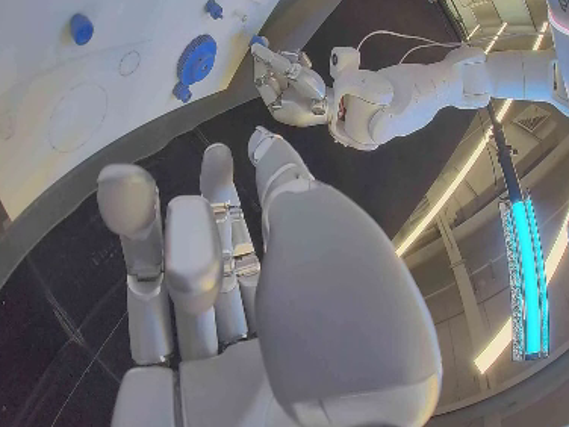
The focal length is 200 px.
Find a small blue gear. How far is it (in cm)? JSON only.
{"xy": [197, 59], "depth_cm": 21.2}
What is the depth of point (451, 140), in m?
1.15
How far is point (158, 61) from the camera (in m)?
0.17
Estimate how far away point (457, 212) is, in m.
2.63
